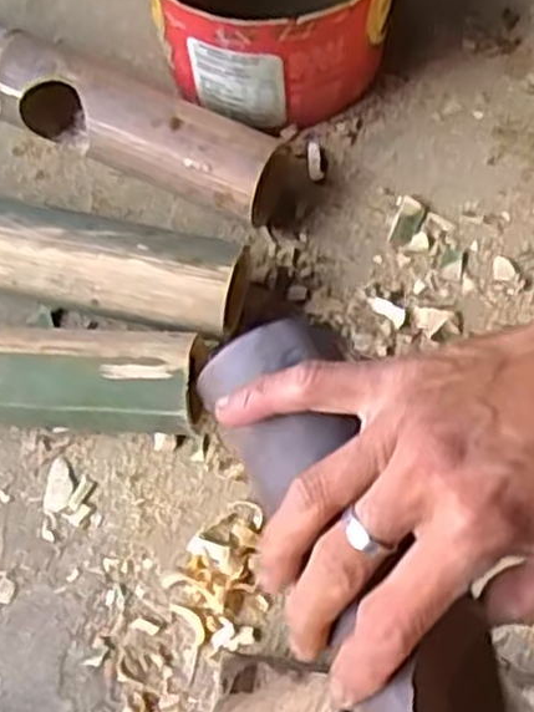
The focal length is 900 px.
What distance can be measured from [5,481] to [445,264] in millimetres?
282

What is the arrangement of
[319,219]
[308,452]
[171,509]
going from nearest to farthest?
[308,452] < [171,509] < [319,219]

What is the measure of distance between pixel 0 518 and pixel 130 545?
74mm

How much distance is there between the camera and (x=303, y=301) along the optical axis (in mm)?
529

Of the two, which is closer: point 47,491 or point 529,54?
point 47,491

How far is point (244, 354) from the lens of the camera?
12.94 inches

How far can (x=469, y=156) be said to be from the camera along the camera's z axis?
0.56 meters

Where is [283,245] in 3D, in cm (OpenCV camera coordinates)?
(1.0, -6.6, 54.6)

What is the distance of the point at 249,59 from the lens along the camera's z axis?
0.51m

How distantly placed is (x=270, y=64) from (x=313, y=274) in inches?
4.72

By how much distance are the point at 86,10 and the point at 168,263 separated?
0.788 ft

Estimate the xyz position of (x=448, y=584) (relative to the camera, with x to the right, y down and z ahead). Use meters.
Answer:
(0.053, 0.066, 0.256)

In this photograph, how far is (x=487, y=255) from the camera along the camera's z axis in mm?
534

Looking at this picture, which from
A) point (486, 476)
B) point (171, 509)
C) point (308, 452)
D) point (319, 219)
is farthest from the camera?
point (319, 219)

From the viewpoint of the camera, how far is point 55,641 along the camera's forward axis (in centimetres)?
47.1

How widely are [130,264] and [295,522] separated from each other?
23.6cm

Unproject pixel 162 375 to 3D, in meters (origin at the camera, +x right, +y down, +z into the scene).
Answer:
(-0.053, 0.010, 0.455)

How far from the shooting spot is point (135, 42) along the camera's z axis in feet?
2.00

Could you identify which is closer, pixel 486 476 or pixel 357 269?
pixel 486 476

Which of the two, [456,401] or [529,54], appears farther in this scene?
[529,54]

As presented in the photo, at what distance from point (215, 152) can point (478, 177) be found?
16.3cm

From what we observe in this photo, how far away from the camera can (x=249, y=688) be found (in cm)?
41.9

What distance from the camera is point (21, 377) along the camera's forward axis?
1.516ft
